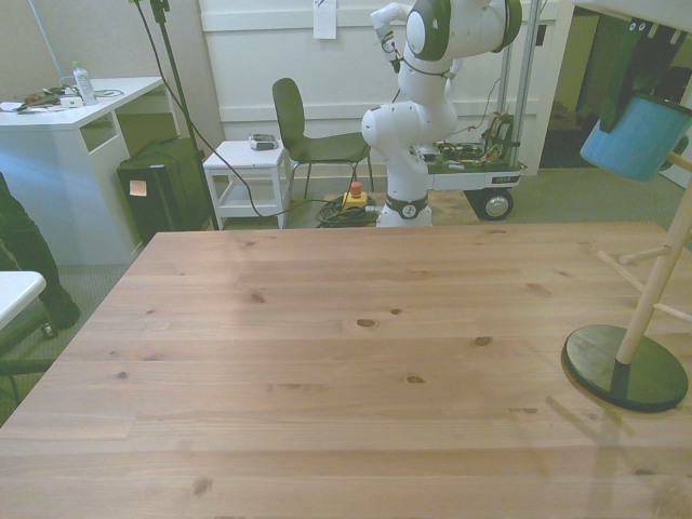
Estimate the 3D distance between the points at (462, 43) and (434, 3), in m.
0.085
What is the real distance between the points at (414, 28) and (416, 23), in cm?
1.0
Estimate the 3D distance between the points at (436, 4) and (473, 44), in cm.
10.0
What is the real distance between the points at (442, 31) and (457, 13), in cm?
3.8
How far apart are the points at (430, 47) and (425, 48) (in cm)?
1.0
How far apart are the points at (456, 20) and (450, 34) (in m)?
0.023
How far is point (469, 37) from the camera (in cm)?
74.5
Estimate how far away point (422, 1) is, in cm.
72.8
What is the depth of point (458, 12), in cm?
72.1
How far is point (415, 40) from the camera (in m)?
0.758
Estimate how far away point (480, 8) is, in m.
0.726
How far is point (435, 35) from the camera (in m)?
0.729
